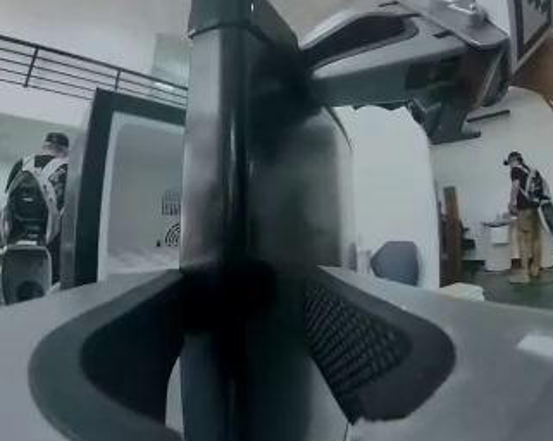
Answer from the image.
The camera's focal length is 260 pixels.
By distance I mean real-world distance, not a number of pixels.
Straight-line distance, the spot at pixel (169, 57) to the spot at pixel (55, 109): 2.7 m.
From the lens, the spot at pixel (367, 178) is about 2.4 m away.
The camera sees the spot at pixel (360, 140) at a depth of 2.4 m.
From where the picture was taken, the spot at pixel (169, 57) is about 4.6 m away.
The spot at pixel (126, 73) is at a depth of 3.7 m.
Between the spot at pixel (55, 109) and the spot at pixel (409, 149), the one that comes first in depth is the spot at pixel (409, 149).
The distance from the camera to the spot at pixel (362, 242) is 2.5 m.
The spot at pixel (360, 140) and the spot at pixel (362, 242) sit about 1.0 m from each other.
